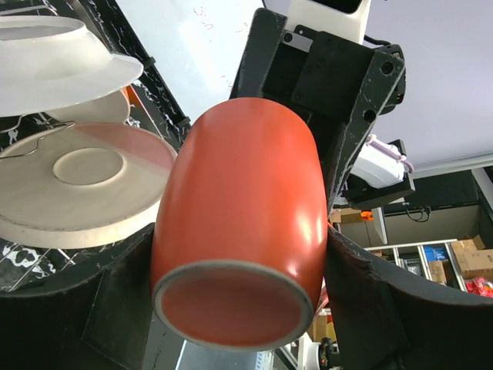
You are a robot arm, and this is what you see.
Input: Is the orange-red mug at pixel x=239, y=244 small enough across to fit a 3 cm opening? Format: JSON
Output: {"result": false}
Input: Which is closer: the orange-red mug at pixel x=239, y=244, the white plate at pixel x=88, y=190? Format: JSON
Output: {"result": "orange-red mug"}
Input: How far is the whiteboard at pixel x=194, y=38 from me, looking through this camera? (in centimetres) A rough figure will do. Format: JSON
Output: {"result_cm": 64}
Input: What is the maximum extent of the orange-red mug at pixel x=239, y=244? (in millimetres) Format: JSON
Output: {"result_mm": 112}
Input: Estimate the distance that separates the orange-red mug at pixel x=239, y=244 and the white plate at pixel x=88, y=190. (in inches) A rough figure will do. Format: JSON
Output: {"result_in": 10}
